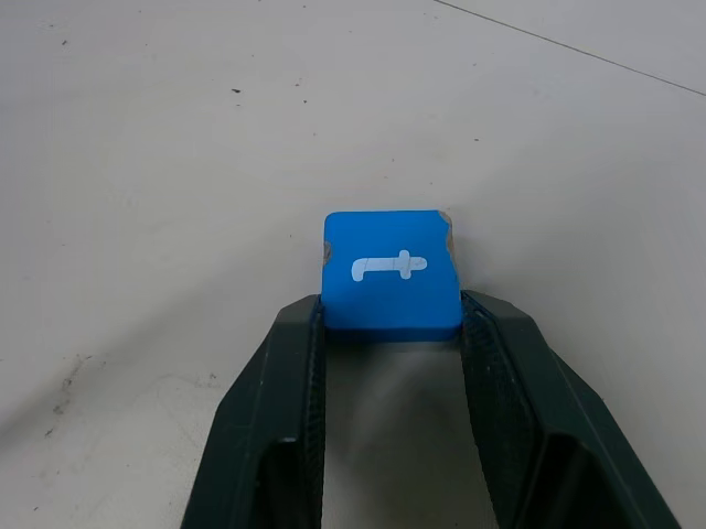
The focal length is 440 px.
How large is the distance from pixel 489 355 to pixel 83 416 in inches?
3.38

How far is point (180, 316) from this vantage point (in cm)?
10.6

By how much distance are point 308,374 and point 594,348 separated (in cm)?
7.0

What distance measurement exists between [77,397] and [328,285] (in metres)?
0.06

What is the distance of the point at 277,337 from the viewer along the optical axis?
0.07 meters

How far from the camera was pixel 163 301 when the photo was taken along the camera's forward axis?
10.8 centimetres

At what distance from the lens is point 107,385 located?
97 millimetres

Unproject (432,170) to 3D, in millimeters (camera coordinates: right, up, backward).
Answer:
(25, 28, -129)

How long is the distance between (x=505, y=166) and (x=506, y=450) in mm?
88

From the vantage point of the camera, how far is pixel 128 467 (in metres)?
0.09

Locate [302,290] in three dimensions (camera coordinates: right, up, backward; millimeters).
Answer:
(-11, -6, -109)

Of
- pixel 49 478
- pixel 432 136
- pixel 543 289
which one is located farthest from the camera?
pixel 432 136

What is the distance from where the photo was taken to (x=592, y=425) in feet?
0.20

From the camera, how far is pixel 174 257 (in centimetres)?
11.4

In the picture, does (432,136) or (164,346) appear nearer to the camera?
(164,346)

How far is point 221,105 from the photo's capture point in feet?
0.48

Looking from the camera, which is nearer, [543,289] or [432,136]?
[543,289]

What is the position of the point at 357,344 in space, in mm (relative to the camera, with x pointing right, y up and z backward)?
(2, -18, -100)

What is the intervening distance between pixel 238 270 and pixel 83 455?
2.05 inches

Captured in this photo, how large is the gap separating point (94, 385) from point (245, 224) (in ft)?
0.17

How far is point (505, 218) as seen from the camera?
0.12 metres

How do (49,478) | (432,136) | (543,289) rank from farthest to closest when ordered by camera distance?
(432,136) → (543,289) → (49,478)

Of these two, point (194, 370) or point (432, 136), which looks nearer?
point (194, 370)
